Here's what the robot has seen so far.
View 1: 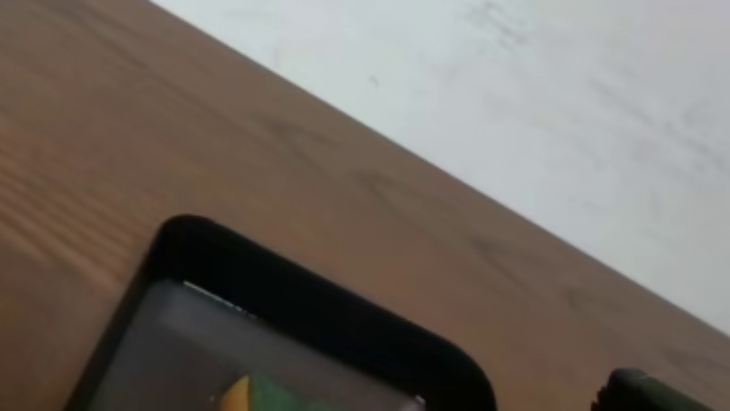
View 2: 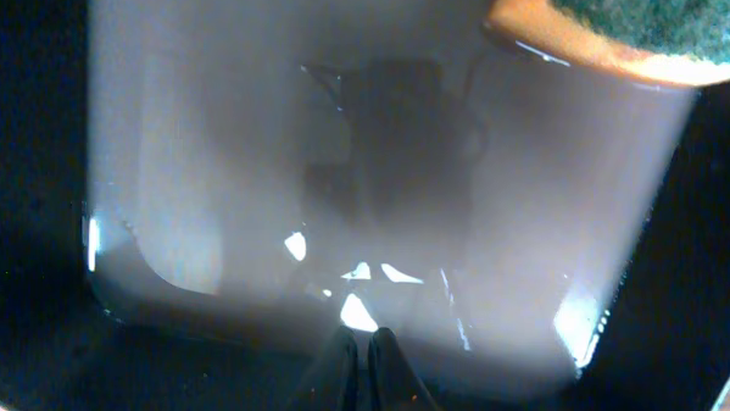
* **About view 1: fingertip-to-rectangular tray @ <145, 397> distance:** 202 millimeters
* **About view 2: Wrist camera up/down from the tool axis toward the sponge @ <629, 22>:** Up
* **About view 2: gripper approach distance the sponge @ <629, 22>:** 18 millimeters
